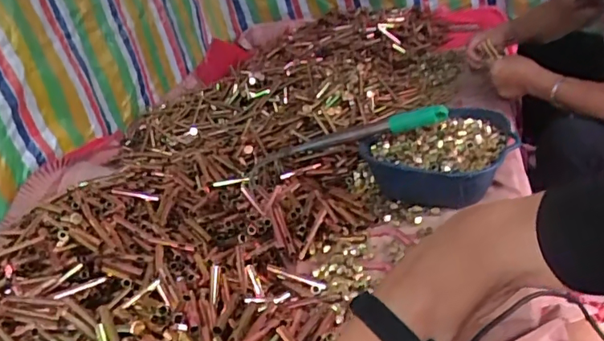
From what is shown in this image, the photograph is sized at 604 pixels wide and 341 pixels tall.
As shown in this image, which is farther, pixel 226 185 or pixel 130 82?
pixel 130 82

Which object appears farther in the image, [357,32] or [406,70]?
[357,32]

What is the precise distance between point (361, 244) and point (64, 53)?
0.867m

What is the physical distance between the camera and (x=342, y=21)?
1796mm

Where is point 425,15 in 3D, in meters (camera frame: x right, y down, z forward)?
(0.440, -0.551, 1.820)

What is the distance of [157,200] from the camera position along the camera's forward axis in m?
0.898

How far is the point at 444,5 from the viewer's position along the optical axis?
1.878 m

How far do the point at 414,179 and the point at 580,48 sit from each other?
894 millimetres

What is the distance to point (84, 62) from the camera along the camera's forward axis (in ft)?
4.160

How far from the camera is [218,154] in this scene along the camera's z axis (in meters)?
1.049

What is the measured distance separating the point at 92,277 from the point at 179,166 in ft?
1.106

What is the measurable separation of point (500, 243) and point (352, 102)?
2.292ft

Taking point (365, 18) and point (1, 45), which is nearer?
point (1, 45)

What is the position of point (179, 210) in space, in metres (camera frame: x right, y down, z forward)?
(-0.215, 0.070, 0.897)

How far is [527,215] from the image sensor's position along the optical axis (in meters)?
0.376

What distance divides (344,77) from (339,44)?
15.67 inches

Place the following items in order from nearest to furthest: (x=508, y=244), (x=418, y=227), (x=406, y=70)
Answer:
(x=508, y=244) < (x=418, y=227) < (x=406, y=70)

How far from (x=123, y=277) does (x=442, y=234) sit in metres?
0.486

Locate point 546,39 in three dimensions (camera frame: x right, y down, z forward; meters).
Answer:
(0.626, -0.334, 1.307)

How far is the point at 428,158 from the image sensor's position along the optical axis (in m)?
0.742

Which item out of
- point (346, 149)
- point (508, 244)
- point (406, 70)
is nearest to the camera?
point (508, 244)

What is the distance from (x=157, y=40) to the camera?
1.558 m

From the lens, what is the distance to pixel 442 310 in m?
0.377
